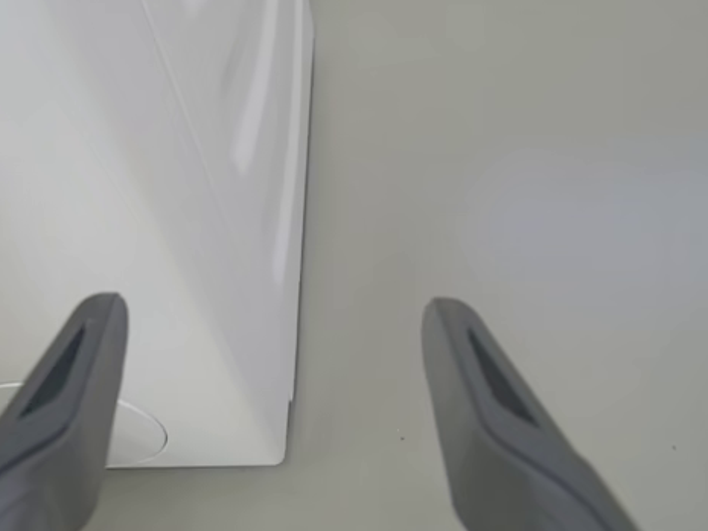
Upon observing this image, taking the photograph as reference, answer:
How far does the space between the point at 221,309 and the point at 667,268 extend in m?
0.297

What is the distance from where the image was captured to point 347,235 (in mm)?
534

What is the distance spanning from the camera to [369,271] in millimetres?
514

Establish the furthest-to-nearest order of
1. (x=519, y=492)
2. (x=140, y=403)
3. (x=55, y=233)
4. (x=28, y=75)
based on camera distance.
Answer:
(x=140, y=403) > (x=55, y=233) > (x=28, y=75) > (x=519, y=492)

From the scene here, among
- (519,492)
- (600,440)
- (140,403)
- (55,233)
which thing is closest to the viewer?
(519,492)

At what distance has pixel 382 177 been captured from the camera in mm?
562

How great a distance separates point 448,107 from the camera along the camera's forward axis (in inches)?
23.41

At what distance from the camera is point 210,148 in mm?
316

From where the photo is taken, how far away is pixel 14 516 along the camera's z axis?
0.220ft

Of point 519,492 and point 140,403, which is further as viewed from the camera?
point 140,403

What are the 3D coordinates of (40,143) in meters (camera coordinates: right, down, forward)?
(-0.096, -0.037, 0.217)

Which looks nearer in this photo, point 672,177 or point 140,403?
point 140,403

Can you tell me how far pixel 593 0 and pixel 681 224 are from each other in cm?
24.3

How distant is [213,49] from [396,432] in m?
0.245

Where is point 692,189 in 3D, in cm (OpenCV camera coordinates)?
(22.1, -5.1, 51.5)

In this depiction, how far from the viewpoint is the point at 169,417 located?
0.377 m

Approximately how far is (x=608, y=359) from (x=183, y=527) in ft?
0.857

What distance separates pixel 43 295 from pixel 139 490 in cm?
20.1

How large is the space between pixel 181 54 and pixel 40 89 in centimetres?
8.7

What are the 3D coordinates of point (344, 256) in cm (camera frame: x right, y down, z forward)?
(-0.5, -0.6, 52.4)

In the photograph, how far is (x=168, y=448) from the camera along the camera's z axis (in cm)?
41.2

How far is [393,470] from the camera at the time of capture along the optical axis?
0.433 m
